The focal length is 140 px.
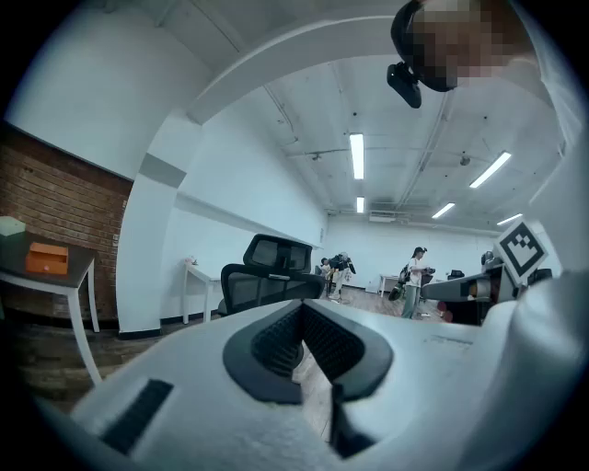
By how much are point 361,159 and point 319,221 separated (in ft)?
10.153

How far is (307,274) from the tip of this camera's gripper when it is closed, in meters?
0.578

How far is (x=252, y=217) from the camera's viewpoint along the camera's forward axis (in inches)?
84.45

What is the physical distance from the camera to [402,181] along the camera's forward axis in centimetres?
316.6

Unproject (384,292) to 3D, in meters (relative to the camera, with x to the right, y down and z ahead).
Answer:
(3.140, 2.114, 4.336)

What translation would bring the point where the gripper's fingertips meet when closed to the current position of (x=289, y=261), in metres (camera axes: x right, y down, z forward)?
(-0.043, 0.070, 0.493)

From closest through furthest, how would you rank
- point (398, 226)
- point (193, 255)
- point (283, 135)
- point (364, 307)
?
point (193, 255) < point (283, 135) < point (364, 307) < point (398, 226)

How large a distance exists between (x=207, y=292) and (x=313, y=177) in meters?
3.419

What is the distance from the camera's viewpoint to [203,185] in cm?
138.0

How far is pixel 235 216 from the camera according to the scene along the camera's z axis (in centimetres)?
192.9

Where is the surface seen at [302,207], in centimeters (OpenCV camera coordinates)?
(13.4, -71.8, 371.4)

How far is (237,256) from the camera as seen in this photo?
207.1 centimetres

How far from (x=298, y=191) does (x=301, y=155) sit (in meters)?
0.960

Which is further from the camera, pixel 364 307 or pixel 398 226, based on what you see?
pixel 398 226

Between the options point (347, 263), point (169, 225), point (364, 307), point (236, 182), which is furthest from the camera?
point (347, 263)

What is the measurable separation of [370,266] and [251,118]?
5578mm

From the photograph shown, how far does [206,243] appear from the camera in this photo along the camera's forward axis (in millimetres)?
1589

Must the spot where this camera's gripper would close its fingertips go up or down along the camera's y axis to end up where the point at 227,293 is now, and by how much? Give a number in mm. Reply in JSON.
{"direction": "down", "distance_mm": 238}

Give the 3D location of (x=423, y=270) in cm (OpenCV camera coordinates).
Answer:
(256.2, 75.4, 219.2)

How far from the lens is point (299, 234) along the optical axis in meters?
3.717

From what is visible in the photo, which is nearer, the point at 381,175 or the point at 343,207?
the point at 381,175

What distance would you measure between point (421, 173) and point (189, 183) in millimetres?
4359

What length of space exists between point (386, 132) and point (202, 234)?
3.334 m

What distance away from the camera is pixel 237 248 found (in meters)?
2.065

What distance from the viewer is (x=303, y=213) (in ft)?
12.522

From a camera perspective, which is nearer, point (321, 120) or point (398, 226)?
point (321, 120)

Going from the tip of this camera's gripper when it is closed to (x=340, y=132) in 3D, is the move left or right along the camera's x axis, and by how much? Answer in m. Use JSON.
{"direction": "right", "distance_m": 0.764}
